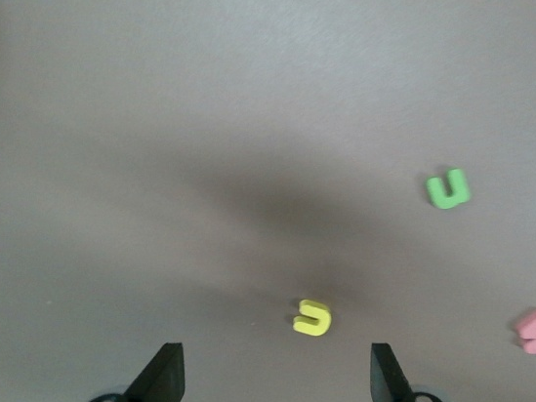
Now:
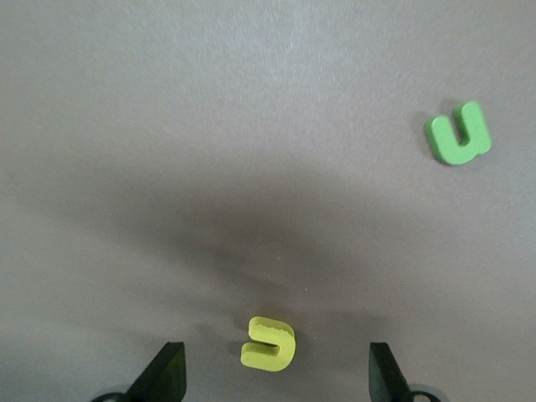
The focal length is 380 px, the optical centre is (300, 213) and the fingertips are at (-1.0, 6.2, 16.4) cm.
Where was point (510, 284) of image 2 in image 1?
[479, 289]
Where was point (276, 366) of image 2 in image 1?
[317, 332]
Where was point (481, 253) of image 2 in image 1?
[460, 267]
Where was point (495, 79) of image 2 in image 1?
[475, 152]
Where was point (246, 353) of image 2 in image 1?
[297, 323]
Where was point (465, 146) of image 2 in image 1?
[451, 197]
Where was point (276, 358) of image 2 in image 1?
[317, 327]
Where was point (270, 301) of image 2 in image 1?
[315, 289]
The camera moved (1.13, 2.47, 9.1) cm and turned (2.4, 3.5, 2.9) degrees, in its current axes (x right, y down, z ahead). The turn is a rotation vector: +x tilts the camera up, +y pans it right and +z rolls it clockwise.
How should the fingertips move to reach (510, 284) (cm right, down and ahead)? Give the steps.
Same point in image 1: (479, 289)
Lens distortion: small
With the camera's turn undone = (479, 289) rotated by (-2.4, -3.5, -2.9) degrees = (457, 295)
Shift in x = 457 − 510 = -53 px
Pixels from centre = 457 − 300 = 157 px
Depth = (focal length × move right − pixels from centre × move ahead) / shift = (380 × 1.13 − 157 × 9.1) / (-53) = (429.4 − 1428.7) / (-53) = -999.3 / (-53) = 18.9 cm
Right of the camera = (x − centre x) × depth / focal length = (510 − 300) × 18.9 / 380 = 10.4 cm
Down from the camera = (y − centre y) × depth / focal length = (284 − 213) × 18.9 / 380 = 3.5 cm
From the fingertips = (right, down, depth) − fingertips = (10.4, 3.5, 18.9) − (-1.0, 6.2, 16.4) = (11.4, -2.7, 2.5) cm
Between the fingers? no
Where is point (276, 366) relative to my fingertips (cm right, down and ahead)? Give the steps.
Same point in image 1: (317, 332)
Lens distortion: small
With the camera's turn undone = (317, 332) rotated by (-2.4, -3.5, -2.9) degrees = (300, 349)
Shift in x = 300 − 276 = 24 px
Pixels from centre = 300 − 300 = 0 px
Depth = (focal length × move right − pixels from centre × move ahead) / shift = (380 × 1.13 − 0 × 9.1) / 24 = (429.4 − 0) / 24 = 429.4 / 24 = 17.9 cm
Right of the camera = (x − centre x) × depth / focal length = (276 − 300) × 17.9 / 380 = -1.1 cm
Down from the camera = (y − centre y) × depth / focal length = (366 − 213) × 17.9 / 380 = 7.2 cm
From the fingertips = (right, down, depth) − fingertips = (-1.1, 7.2, 17.9) − (-1.0, 6.2, 16.4) = (-0.1, 1.0, 1.5) cm
Between the fingers? maybe
